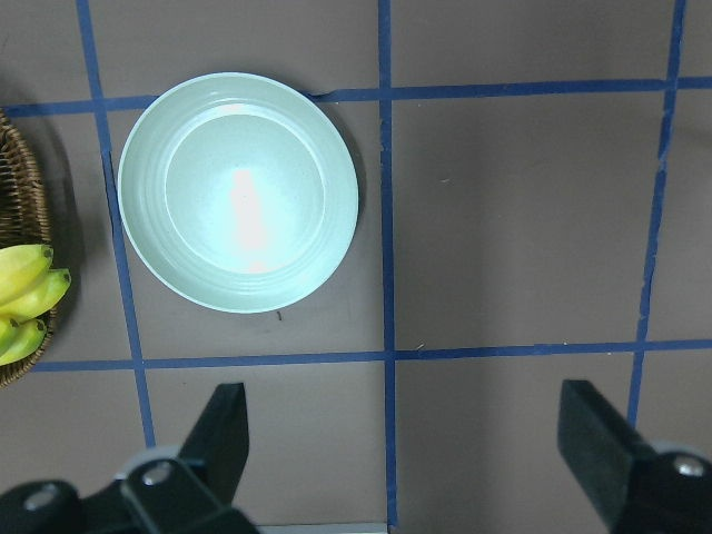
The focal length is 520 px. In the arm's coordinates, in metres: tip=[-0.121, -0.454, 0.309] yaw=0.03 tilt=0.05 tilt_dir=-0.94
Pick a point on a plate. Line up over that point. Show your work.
Plate: at (238, 189)
Where the gripper would land: (376, 224)
Error right in the image ~ -0.117 m
Error up in the image ~ 0.034 m
Image right, in the arm's axes = (cos(yaw), sin(yaw)) = (cos(0.03), sin(0.03)) = (1.000, 0.030)
Image up, in the arm's axes = (-sin(yaw), cos(yaw)) = (-0.030, 1.000)
Move = error right * image right + error up * image up = -0.117 * (1.000, 0.030) + 0.034 * (-0.030, 1.000) = (-0.118, 0.030) m
Target = tip + move = (-0.121, -0.454) + (-0.118, 0.030) = (-0.239, -0.424) m
Distance to move = sqrt((-0.118)**2 + 0.030**2) = 0.122 m
Lined up to begin with (within 0.02 m)? 0.122 >= 0.02, so no
